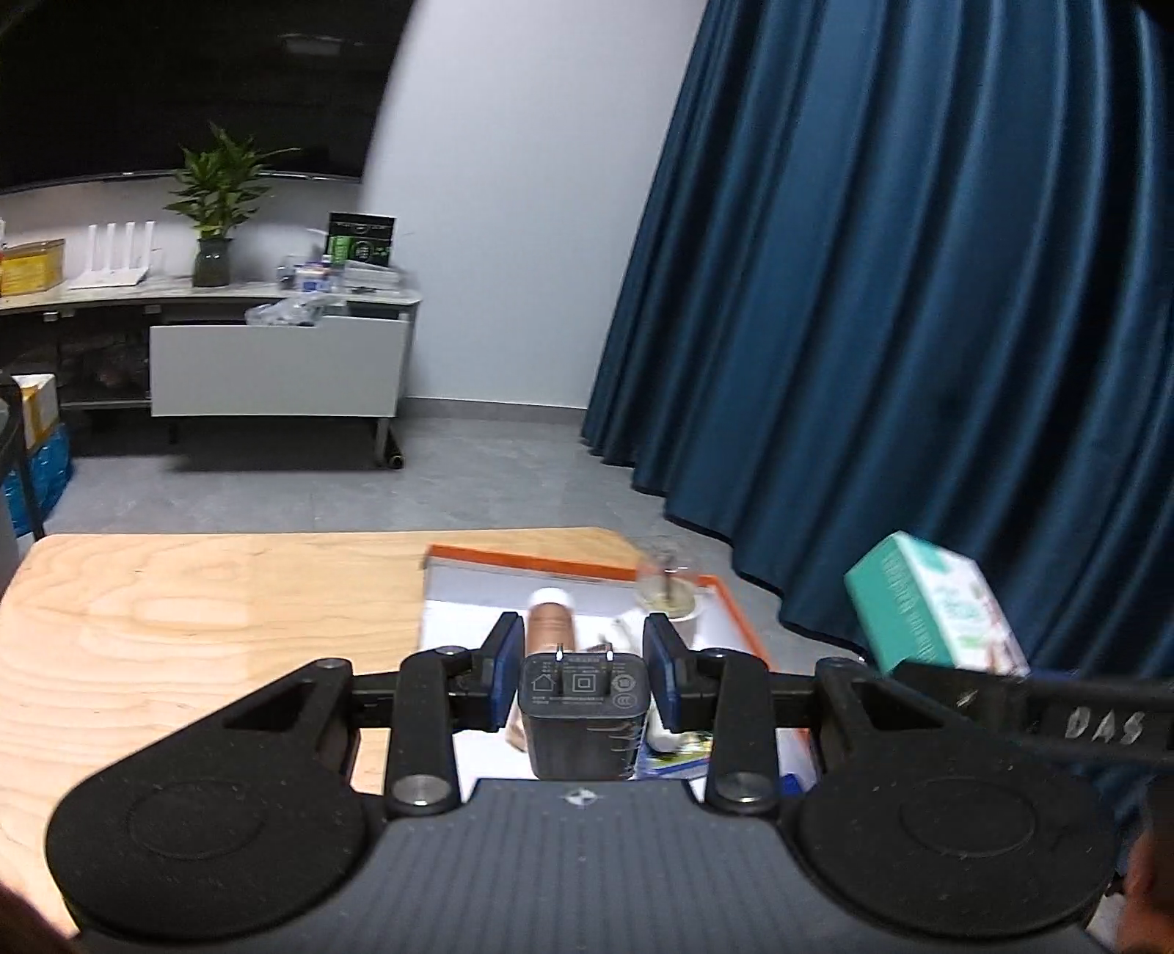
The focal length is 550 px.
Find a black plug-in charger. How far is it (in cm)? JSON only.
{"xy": [584, 723], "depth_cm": 11.3}
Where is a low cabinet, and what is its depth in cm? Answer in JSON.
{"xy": [279, 368], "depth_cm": 106.3}
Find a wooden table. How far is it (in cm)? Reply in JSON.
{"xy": [184, 624], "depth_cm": 30.0}
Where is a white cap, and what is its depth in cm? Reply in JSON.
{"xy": [550, 598], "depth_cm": 40.0}
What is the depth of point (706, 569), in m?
1.37
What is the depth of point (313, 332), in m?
1.06
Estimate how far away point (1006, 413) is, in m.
0.80
